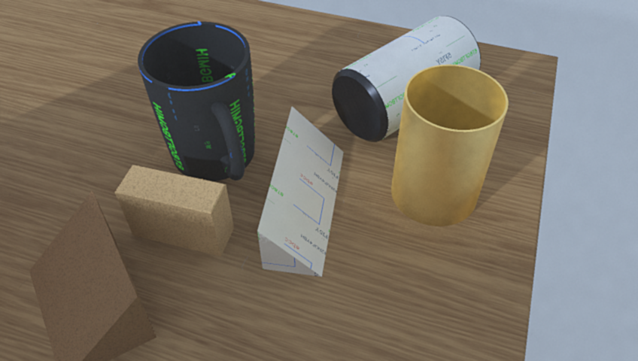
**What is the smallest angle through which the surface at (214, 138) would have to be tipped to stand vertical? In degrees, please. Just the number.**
3

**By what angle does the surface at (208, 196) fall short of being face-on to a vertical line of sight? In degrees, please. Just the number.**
0

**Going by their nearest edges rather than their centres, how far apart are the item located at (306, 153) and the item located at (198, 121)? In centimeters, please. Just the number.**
2.2

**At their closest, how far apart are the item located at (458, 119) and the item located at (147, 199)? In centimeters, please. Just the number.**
12.4

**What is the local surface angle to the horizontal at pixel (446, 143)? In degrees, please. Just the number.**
90

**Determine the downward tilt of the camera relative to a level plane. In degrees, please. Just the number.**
49

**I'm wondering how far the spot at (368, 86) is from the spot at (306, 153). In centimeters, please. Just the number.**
7.0

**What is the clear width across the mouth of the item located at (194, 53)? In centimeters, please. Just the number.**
7.3

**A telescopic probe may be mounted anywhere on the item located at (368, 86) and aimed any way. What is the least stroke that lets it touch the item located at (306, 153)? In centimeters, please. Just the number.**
1.9

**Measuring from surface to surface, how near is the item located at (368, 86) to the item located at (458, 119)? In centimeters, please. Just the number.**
1.9

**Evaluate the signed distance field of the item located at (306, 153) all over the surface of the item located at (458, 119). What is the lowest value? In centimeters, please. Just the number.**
4.2

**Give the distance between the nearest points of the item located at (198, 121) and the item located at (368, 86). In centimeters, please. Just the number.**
6.9

